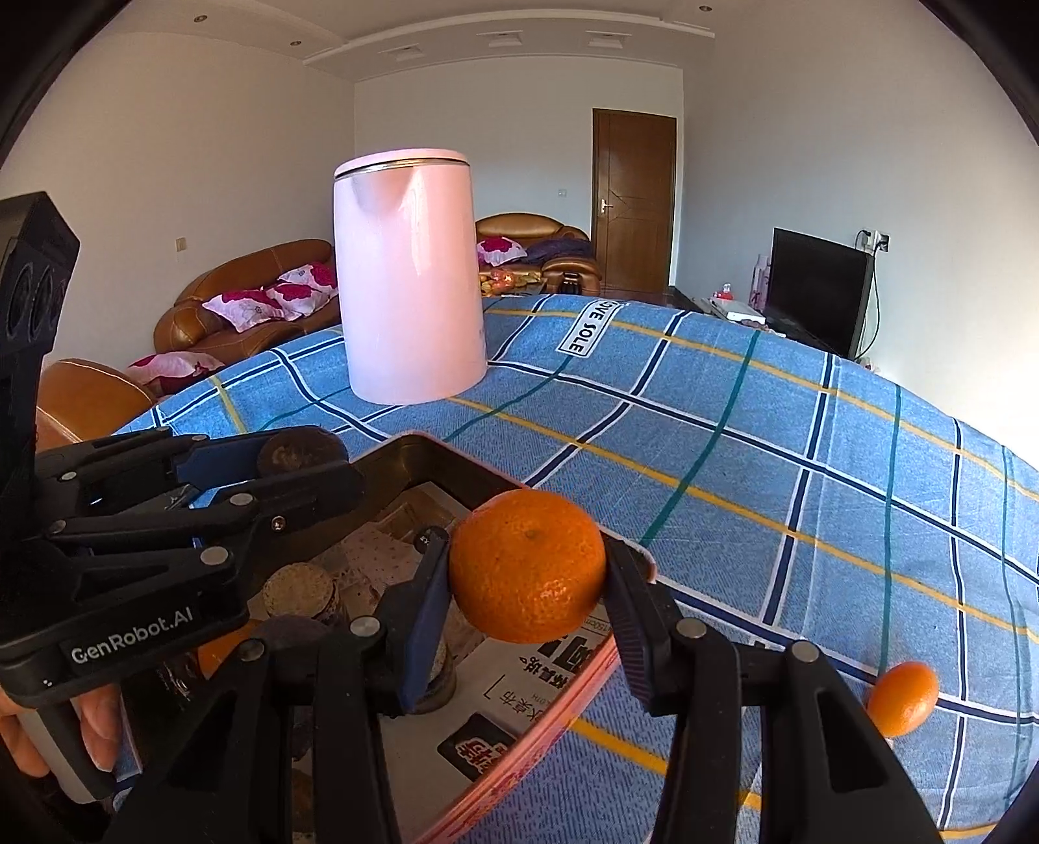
Which object has the greater depth, the large orange at <528, 555> or the plaid cloth at <795, 493>?

plaid cloth

the large orange at <528, 555> broader than 6cm
(Y/N)

N

How far would I have to move to get from the large orange at <528, 555> to the plaid cloth at <795, 493> in a straight line in cm?

22.5

